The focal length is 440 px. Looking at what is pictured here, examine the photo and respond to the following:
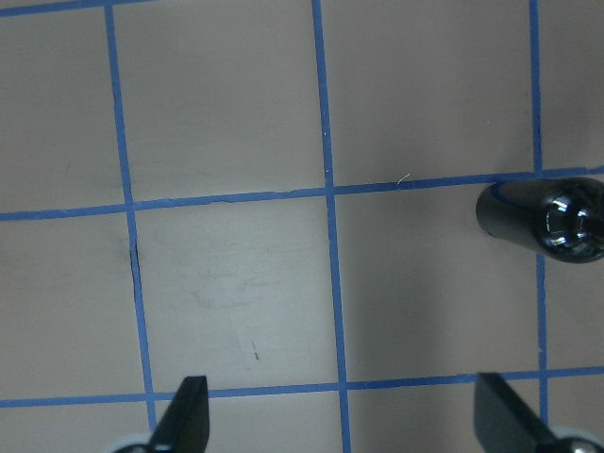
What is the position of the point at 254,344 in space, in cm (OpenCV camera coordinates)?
(-6.3, 14.6, 53.3)

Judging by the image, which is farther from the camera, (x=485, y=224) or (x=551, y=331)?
(x=551, y=331)

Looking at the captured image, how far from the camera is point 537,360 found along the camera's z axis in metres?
0.521

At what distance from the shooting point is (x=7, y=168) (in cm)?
52.3

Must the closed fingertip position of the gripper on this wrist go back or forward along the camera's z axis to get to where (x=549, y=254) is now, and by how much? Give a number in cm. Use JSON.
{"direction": "forward", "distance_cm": 20.6}

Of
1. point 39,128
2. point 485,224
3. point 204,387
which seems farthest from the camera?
point 39,128

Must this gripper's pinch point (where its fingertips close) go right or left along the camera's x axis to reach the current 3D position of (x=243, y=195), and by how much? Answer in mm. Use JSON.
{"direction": "left", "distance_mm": 86}

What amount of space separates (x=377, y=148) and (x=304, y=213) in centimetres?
11.4

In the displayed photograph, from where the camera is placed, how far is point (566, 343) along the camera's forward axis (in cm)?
51.9

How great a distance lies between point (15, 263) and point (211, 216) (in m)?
0.251

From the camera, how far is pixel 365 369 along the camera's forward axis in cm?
53.0

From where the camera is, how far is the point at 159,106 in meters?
0.511

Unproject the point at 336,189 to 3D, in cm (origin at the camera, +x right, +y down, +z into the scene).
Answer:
(3.6, -4.3, 51.3)

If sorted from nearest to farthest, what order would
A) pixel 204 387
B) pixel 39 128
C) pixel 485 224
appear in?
pixel 204 387 < pixel 485 224 < pixel 39 128

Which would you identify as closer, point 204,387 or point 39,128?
point 204,387

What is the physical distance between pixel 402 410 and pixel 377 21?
460 millimetres

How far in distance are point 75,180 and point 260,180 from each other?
0.729 feet

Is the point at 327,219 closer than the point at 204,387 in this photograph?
No

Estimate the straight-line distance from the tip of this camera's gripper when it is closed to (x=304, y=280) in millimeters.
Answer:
364

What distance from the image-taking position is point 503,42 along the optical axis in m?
0.492

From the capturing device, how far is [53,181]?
52.3 centimetres

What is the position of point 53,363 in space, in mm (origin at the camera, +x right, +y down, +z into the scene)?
(-316, 172, 543)

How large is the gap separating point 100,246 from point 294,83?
30.4 centimetres

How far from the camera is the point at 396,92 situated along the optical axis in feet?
1.643

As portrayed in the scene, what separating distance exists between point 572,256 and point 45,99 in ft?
1.888

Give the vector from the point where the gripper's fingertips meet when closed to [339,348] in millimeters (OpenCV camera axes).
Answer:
(28, 91, 369)

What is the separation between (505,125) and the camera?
1.641ft
